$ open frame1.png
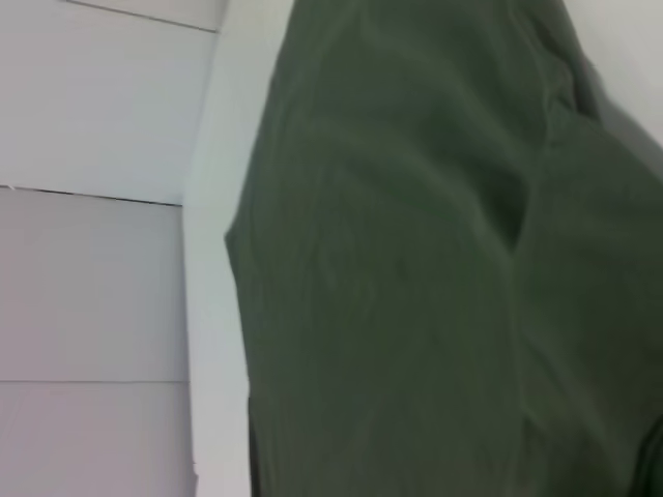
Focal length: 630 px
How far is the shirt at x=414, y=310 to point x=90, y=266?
The shirt at x=414, y=310 and point x=90, y=266 are 96.1 cm apart.
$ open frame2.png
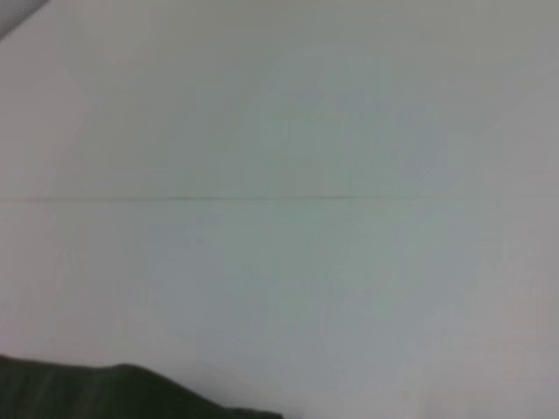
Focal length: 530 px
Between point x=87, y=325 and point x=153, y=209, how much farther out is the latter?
Along the depth axis, point x=153, y=209 lies beyond point x=87, y=325 by 7.7 cm.
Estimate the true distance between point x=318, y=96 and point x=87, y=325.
The real-world distance between point x=318, y=96 and point x=87, y=325 is approximately 28.1 cm.
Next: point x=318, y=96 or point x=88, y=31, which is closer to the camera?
Of point x=318, y=96 and point x=88, y=31, the camera is closer to point x=318, y=96.
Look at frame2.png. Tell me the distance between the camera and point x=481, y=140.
The distance between the lens and point x=481, y=140 is 38.5 cm.
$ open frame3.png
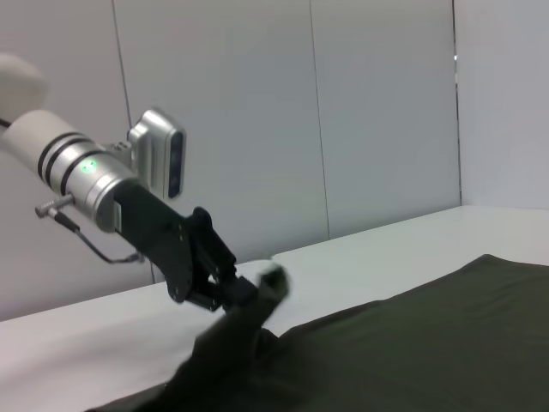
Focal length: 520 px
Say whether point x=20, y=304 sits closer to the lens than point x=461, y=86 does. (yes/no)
yes
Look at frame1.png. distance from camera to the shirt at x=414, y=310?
The camera is separated from the shirt at x=414, y=310 by 34.3 cm.
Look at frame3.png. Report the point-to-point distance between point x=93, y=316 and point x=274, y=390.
The distance from point x=93, y=316 to point x=274, y=390 is 38.9 cm.
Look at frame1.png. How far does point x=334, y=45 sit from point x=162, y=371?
The real-world distance between point x=162, y=371 and point x=334, y=45 is approximately 75.7 cm.
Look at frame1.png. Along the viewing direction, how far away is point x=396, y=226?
From where the picture was taken, point x=396, y=226 is about 37.3 cm away.
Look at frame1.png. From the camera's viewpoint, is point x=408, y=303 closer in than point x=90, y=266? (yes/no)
yes
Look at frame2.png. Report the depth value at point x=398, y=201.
The z-distance from the camera to point x=398, y=201 is 36.2 cm.
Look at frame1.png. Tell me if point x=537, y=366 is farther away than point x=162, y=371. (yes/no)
no
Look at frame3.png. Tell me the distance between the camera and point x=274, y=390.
Point x=274, y=390 is at a depth of 45.7 cm.
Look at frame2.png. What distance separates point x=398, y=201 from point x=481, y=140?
Straight-line distance, point x=398, y=201 to point x=481, y=140: 8.2 cm.
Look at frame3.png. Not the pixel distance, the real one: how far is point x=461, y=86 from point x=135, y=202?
The actual distance between point x=461, y=86 and point x=135, y=202 is close to 99.8 cm.
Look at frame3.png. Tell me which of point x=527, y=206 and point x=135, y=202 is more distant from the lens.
Measured from the camera, the farther of point x=527, y=206 and point x=135, y=202 is point x=527, y=206.
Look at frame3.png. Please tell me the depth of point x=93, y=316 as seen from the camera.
From where the picture was taken, point x=93, y=316 is about 74.5 cm away.
